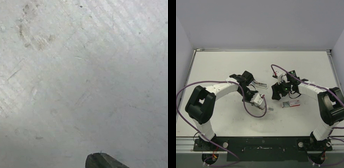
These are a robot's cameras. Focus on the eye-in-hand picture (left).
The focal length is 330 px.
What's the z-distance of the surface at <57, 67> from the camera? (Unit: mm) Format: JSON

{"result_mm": 168}

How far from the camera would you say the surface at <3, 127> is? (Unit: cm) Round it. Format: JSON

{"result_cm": 17}

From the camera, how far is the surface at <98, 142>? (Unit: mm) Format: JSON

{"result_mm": 168}

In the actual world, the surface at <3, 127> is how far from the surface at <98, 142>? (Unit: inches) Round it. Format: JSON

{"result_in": 2}

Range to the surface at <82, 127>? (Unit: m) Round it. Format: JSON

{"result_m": 0.17}

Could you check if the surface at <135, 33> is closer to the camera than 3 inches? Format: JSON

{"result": false}

